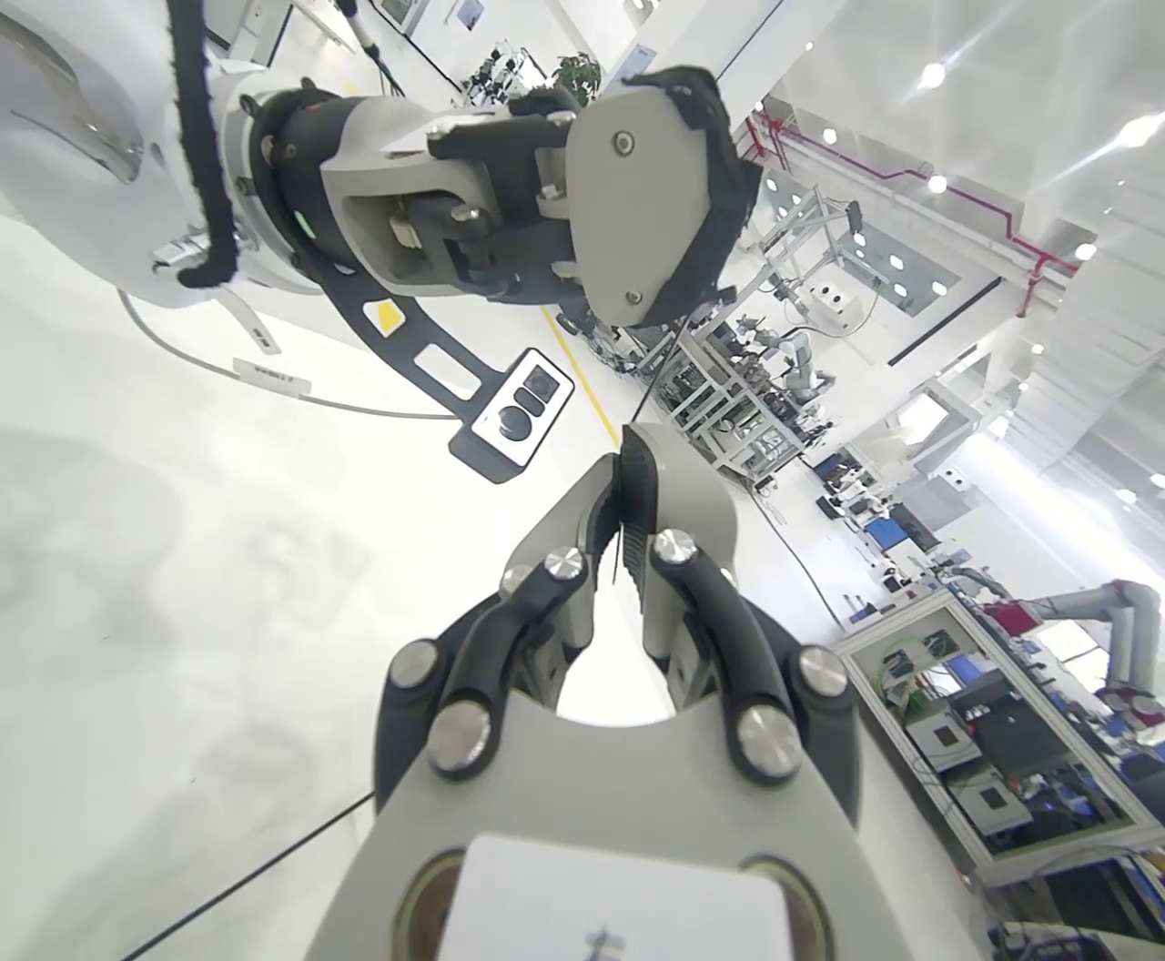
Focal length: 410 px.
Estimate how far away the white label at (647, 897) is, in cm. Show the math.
Physical size ≈ 3.5 cm
Edges: (454, 897), (783, 897)
Size in pixels = 783 - 454 = 329 px
Depth = focal length * physical size / size in pixels = 410 * 3.5 / 329 = 4.4 cm
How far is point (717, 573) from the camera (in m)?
0.080
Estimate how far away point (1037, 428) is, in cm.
530.3
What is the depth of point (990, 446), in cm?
557.2
